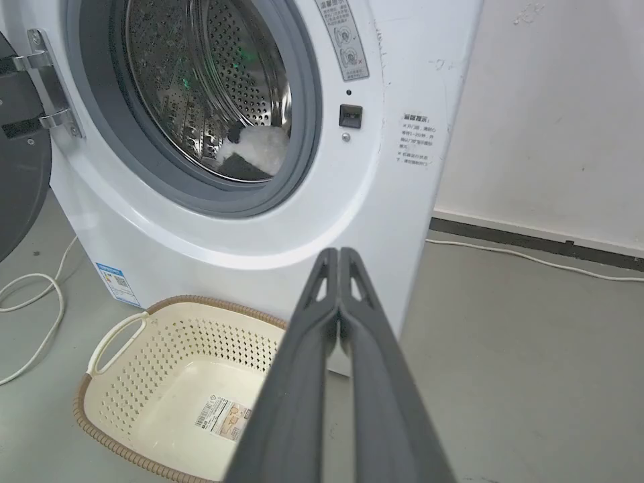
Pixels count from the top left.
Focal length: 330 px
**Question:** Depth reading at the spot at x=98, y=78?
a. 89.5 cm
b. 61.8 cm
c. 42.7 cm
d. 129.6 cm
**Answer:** c

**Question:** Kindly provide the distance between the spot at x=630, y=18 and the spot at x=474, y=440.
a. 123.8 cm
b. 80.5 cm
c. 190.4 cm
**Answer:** b

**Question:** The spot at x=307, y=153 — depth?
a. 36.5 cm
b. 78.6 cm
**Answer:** a

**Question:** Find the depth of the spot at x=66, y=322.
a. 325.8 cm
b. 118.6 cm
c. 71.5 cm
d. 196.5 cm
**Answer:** c

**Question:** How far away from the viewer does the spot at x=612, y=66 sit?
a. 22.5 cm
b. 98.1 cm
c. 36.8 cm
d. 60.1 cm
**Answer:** d

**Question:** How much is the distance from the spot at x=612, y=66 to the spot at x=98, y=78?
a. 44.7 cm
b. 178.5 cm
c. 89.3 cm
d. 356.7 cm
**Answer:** c

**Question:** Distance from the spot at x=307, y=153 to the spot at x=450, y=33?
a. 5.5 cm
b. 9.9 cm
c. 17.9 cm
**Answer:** c

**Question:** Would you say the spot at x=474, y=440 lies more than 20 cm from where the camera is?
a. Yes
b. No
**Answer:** a

